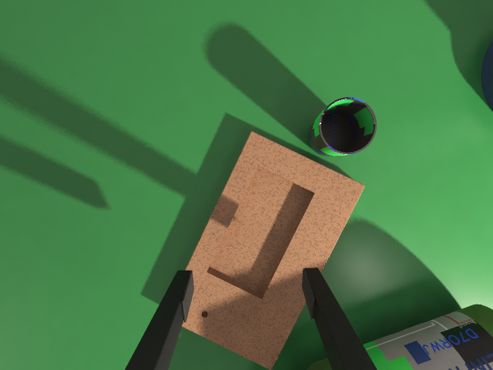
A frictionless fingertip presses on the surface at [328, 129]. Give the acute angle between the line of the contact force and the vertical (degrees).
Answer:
0 deg.
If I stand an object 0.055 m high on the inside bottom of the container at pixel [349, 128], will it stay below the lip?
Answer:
Nope.
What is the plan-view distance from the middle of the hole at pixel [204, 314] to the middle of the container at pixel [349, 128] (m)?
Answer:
0.161 m.
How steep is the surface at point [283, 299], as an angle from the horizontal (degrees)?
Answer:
0 deg.
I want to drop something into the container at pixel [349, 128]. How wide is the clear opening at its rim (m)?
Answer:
0.031 m.
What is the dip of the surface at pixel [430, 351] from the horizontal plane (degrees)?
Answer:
69 deg.
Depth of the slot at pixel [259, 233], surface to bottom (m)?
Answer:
0.008 m.
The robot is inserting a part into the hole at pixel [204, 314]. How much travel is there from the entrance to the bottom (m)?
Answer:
0.003 m.
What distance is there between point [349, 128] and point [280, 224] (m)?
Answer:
0.086 m.
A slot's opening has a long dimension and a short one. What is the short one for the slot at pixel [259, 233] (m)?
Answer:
0.045 m.
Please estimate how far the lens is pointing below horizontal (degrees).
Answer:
87 deg.
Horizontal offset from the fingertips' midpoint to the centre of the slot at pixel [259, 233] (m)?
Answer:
0.024 m.
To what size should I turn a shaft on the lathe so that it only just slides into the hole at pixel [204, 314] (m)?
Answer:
0.005 m.
